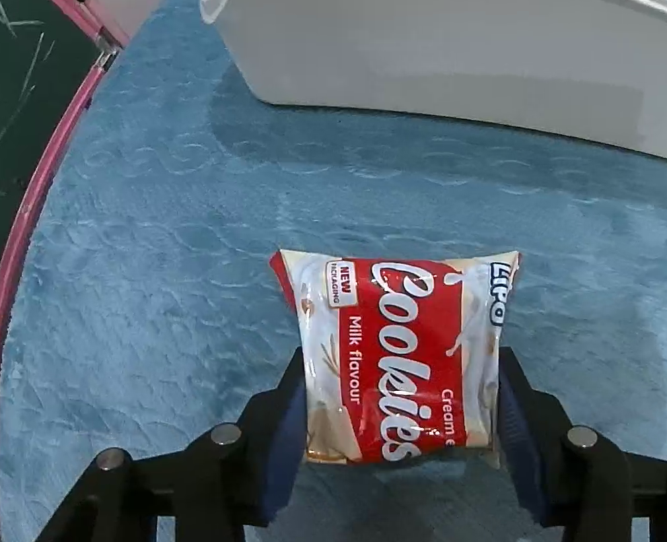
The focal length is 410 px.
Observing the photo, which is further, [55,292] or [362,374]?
[55,292]

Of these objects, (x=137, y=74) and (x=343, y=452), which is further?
(x=137, y=74)

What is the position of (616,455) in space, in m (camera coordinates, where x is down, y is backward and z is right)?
(0.038, -0.059, 0.054)

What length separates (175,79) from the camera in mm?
196

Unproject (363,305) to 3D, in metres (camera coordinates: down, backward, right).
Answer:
(0.009, -0.107, 0.008)

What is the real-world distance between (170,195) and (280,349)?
8.5cm

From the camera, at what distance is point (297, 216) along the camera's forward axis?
155mm

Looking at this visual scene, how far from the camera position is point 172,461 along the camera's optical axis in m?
0.076

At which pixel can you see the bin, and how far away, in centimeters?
(500, 59), 12.1 centimeters

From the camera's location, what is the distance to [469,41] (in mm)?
117

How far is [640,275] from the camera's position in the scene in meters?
0.127

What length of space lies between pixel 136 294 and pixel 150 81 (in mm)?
128

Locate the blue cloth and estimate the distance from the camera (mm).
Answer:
[137, 271], 155 mm

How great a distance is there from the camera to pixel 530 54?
0.114m

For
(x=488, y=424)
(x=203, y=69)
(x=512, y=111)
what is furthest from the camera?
(x=203, y=69)

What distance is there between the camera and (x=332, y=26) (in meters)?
0.123

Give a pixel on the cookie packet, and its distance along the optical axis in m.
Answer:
(401,363), 0.102 m

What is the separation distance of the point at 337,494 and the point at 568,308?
0.338ft

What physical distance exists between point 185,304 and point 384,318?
8.1 centimetres

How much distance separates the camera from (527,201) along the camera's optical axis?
0.476ft
